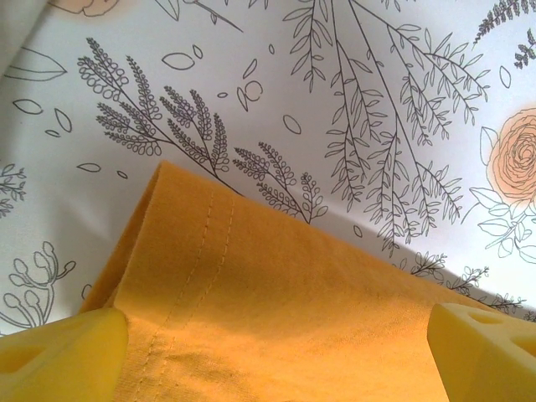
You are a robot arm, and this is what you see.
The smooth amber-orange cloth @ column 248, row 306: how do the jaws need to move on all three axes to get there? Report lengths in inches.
0.3 inches to the left, 0.2 inches up and 0.0 inches back, gripper frame.
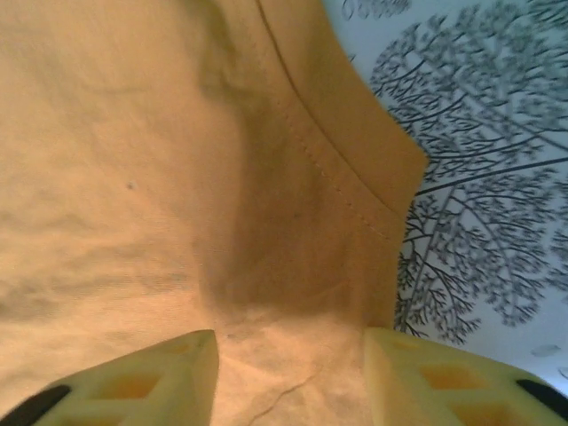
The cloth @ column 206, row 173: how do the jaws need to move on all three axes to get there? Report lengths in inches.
1.0 inches to the left, 1.4 inches up and 1.4 inches forward, gripper frame.
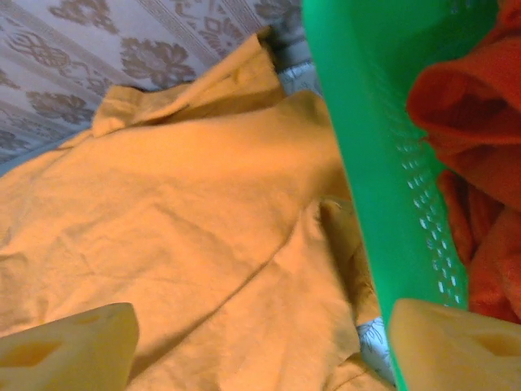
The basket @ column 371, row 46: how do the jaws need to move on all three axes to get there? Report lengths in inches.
2.0 inches to the right, 2.8 inches up and 3.7 inches forward, gripper frame.
